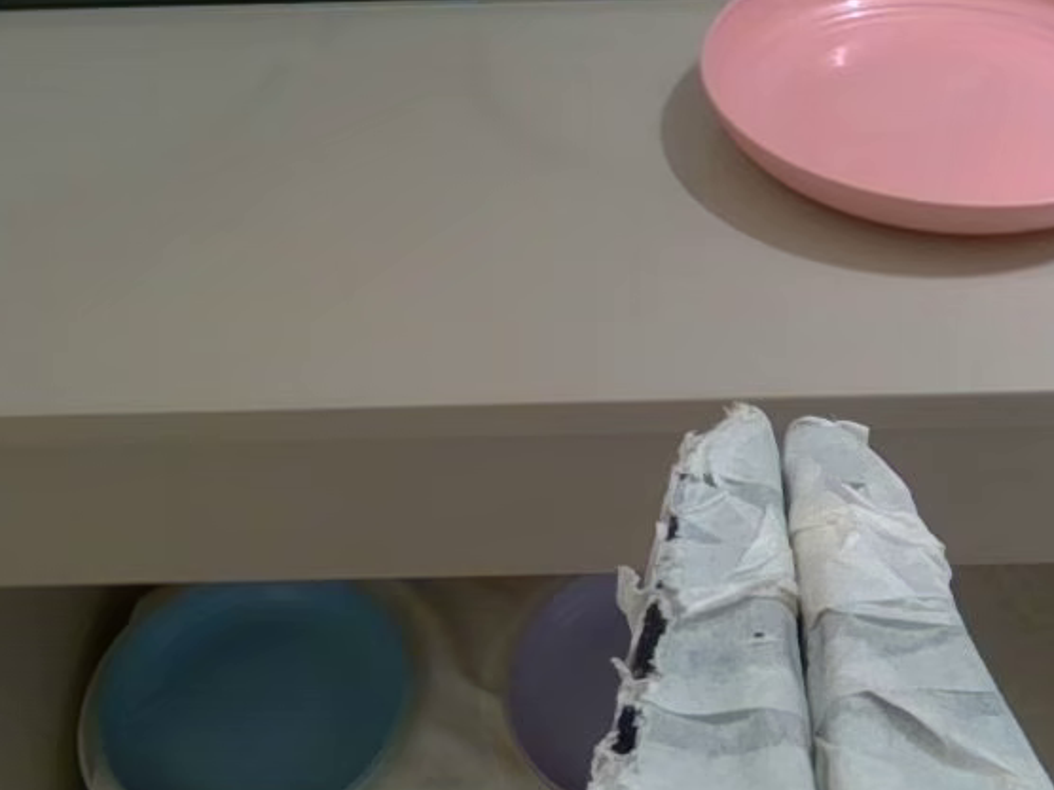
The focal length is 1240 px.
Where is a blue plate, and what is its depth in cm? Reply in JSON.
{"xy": [258, 673], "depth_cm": 83.6}
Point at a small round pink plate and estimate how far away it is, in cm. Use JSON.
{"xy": [956, 86], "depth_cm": 52.1}
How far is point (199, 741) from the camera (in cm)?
80.3
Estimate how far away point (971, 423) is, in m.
0.41
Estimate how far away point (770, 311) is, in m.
0.43
